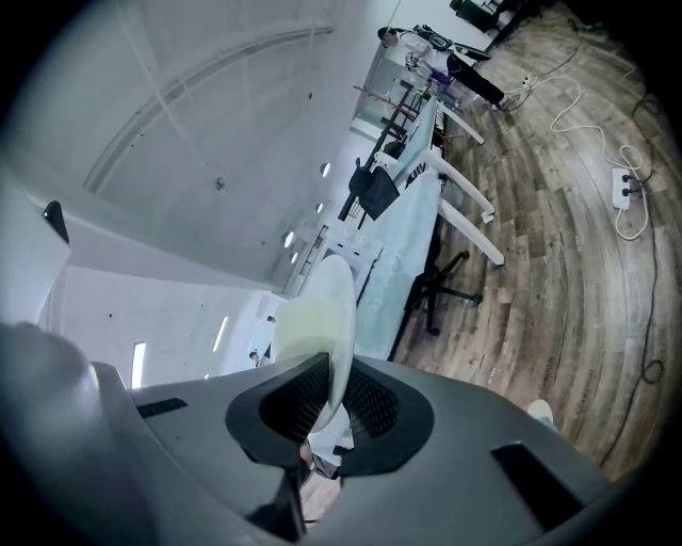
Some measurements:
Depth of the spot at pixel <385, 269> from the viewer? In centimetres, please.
57.1 centimetres

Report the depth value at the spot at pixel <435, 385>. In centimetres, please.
5.8 centimetres

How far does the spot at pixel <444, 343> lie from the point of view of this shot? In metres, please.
0.905 metres

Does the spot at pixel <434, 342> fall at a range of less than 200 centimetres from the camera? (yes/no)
yes

